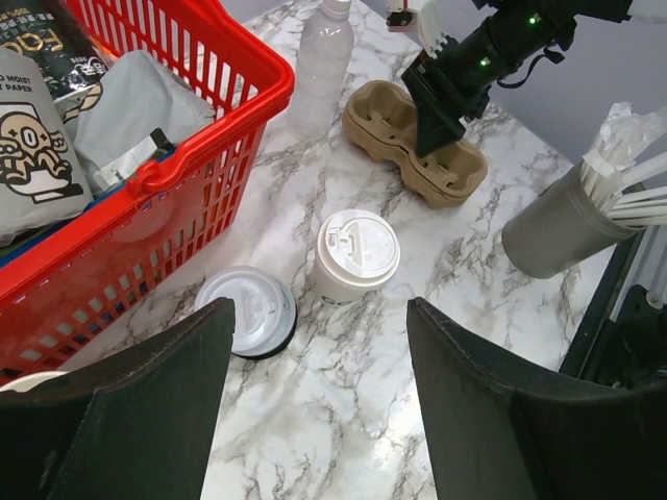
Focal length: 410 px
If the takeout coffee at 356,255 tows the loose lid at 248,310 behind it, which way is the pair heading in the image, right or left? Return JSON.
=> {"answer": "right"}
Is it wrong to say that the takeout coffee at 356,255 sits right of the loose lid at 248,310 from the camera's point of view? Return JSON.
=> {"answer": "no"}
Is the left half of the image free of the part of the red basket at 208,156? Return JSON.
=> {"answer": "no"}
